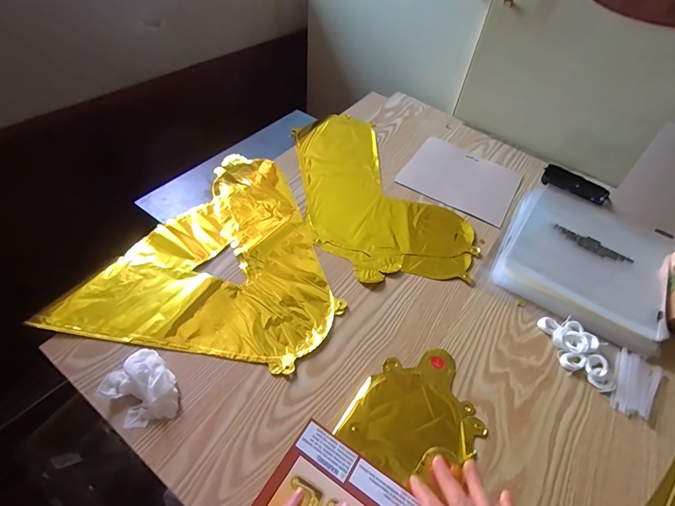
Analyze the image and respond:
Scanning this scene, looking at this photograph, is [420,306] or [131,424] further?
[420,306]

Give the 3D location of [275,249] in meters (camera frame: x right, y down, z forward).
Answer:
(-0.089, -0.005, 0.535)

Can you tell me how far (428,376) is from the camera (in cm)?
43.2

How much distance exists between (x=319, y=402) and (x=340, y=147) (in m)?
0.484

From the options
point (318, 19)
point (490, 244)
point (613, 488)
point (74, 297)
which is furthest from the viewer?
point (318, 19)

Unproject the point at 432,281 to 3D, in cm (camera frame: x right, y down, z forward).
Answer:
(13.4, 4.0, 52.5)

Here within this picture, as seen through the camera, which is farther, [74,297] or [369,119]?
[369,119]

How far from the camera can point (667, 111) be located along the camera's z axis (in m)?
0.603

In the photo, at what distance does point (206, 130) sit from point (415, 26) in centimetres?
72.7

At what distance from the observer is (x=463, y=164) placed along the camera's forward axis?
0.715 meters

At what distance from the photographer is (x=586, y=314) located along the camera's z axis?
19.81 inches

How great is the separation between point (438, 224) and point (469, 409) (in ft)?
0.928

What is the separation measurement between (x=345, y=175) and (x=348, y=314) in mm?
293

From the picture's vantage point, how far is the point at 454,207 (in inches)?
24.87

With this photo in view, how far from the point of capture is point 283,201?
60.7 cm

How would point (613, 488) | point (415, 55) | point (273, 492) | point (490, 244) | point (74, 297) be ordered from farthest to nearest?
point (415, 55), point (490, 244), point (74, 297), point (613, 488), point (273, 492)

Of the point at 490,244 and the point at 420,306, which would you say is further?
the point at 490,244

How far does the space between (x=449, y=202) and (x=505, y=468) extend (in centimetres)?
40.3

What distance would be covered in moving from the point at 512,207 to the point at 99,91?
96.4 cm

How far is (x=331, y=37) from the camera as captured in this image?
1.076 metres

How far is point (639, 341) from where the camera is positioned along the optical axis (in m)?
0.471

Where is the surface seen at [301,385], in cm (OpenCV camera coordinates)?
(-4.0, 14.8, 41.4)

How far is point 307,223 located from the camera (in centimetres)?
57.8
